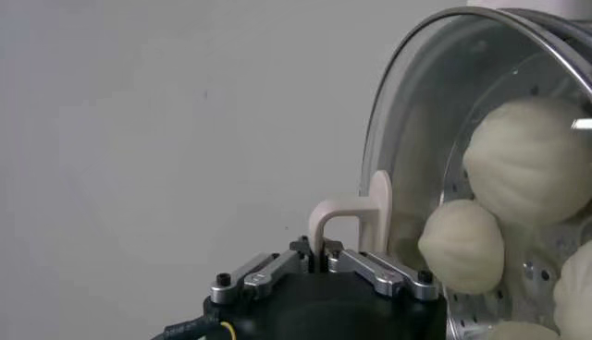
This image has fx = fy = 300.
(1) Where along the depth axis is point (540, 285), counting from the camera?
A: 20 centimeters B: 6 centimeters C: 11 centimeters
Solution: A
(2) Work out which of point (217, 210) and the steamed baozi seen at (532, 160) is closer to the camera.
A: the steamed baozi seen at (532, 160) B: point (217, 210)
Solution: A
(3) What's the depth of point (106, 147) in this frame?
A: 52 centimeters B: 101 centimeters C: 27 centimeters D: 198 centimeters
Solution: A
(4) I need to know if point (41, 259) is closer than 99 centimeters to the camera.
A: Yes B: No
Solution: A
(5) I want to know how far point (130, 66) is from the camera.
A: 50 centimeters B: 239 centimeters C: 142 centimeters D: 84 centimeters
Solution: A
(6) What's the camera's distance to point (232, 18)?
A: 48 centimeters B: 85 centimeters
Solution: A
